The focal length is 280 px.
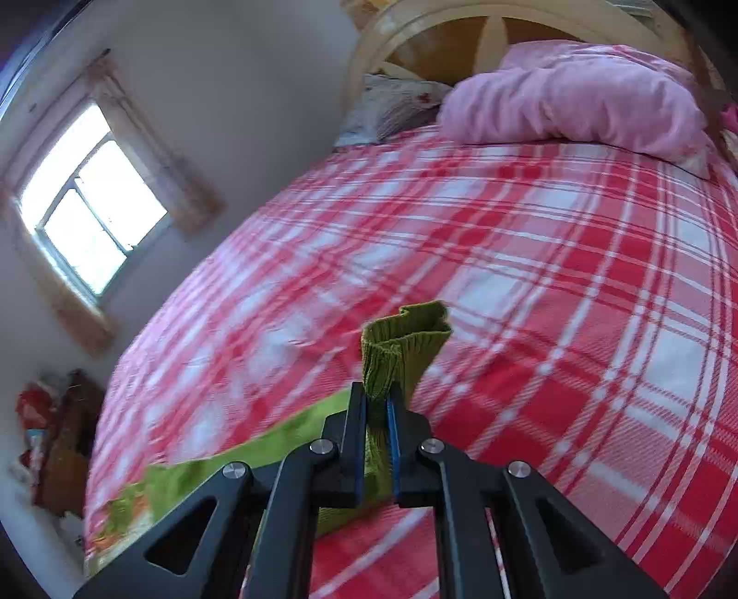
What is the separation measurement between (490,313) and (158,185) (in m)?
2.088

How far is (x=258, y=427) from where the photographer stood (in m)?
0.313

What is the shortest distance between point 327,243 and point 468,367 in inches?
16.42

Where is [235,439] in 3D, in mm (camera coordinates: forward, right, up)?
(317, -180, -162)

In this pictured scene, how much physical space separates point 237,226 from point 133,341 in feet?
4.058

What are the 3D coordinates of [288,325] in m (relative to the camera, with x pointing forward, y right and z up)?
(0.424, -0.128, -0.013)

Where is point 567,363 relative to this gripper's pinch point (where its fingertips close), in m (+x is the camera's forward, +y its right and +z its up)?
(0.059, 0.157, -0.001)

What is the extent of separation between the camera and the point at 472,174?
18.03 inches

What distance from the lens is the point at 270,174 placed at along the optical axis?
1777mm

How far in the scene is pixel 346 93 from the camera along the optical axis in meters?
1.200

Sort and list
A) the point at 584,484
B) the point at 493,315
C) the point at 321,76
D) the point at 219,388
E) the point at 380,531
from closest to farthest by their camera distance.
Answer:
the point at 584,484, the point at 380,531, the point at 493,315, the point at 219,388, the point at 321,76

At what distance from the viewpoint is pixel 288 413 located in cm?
30.5

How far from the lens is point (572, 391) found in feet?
0.564

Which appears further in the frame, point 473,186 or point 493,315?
point 473,186

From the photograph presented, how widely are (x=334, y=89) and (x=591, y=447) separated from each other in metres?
2.463

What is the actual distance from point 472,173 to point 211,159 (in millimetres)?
1867

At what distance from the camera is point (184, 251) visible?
168.2 centimetres

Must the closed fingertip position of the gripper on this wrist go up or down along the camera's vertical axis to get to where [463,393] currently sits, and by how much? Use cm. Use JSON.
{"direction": "down", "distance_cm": 2.7}

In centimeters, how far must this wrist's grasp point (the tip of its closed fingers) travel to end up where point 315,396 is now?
19.2

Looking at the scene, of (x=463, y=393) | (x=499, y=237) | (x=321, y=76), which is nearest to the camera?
(x=463, y=393)

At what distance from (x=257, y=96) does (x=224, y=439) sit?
7.250 ft

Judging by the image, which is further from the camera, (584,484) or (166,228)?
(166,228)

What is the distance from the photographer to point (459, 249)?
0.346 meters

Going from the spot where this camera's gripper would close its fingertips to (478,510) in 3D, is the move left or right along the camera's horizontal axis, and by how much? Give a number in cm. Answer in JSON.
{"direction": "right", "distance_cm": 2.4}

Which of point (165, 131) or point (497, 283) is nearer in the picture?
point (497, 283)

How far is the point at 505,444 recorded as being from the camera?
176 mm

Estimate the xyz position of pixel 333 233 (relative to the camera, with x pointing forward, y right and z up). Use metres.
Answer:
(0.580, -0.082, 0.176)
